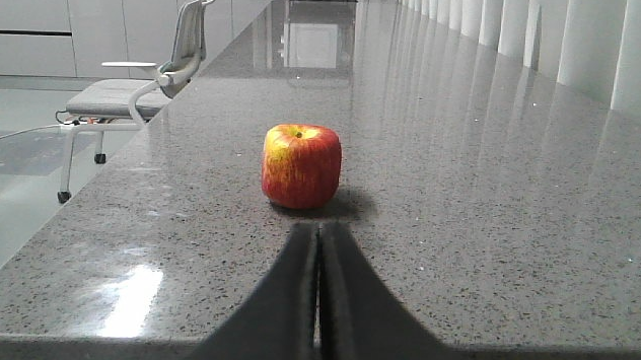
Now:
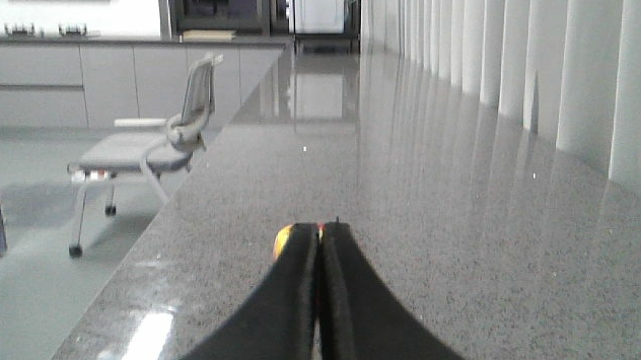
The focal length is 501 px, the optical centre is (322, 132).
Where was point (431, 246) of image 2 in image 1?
[428, 161]
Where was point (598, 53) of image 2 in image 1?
out of view
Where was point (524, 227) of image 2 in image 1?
[525, 146]
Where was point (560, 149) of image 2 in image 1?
[561, 83]
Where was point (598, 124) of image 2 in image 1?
[603, 55]
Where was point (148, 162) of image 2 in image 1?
[137, 107]
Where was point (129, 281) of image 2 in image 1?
[109, 183]
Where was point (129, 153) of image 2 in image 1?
[118, 98]
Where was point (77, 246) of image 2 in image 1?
[66, 191]
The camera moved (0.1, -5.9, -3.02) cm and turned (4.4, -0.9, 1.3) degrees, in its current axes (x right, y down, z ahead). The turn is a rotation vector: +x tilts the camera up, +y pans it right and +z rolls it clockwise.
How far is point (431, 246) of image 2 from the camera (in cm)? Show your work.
Match in image 1: (428, 161)
Lens distortion: small
Without the rotation = (428, 161) rotated by (-4.4, 0.9, -1.3) degrees = (438, 197)
Shift in y = 197 - 246 = -49 px
Pixels from centre = 197 - 132 = 65 px
Depth = (focal length × move down - pixels from centre × move ahead) / shift = (501 × (-5.9) - 65 × (-3.02)) / (-49) = (-2955.9 - (-196.3)) / (-49) = -2759.6 / (-49) = 56.3 cm
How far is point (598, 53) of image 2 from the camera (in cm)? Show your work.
Match in image 1: out of view, so can't triangulate
Estimated depth ≈ 85.5 cm
